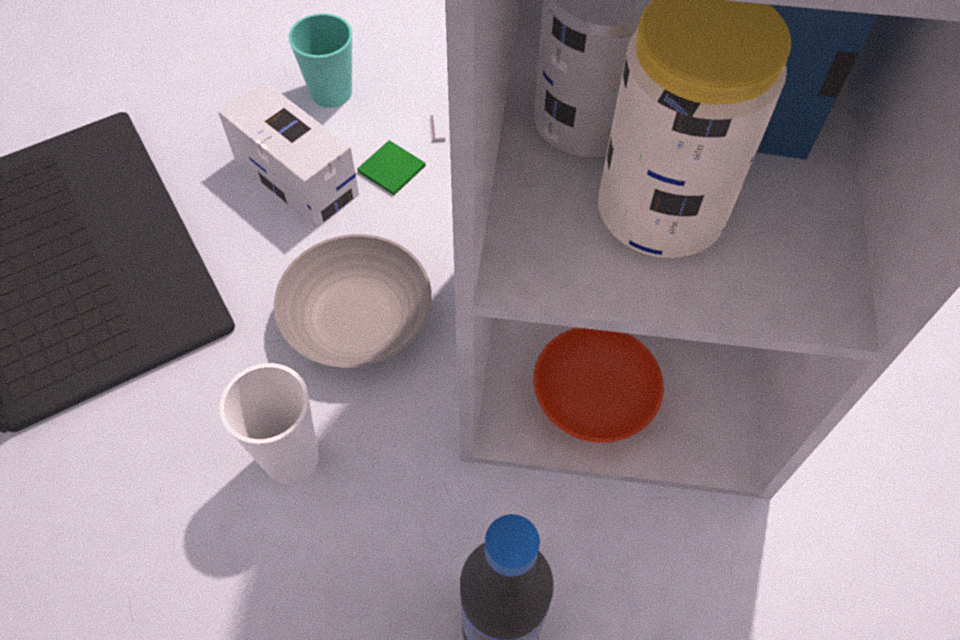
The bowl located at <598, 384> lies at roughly 76.4 cm from the camera.
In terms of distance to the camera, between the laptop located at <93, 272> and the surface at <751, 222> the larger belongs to the laptop located at <93, 272>.
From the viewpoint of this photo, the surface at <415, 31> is 101.3 cm away.
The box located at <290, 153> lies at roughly 82.2 cm from the camera.
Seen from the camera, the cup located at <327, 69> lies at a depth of 89.5 cm.
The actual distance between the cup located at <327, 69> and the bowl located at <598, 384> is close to 43.0 cm.
